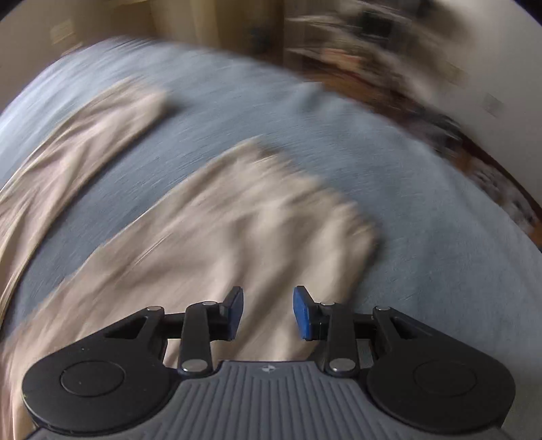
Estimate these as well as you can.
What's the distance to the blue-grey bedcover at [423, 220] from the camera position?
21.5 cm
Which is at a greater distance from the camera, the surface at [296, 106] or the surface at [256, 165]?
The surface at [296, 106]
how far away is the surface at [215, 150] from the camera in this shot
24.8 cm
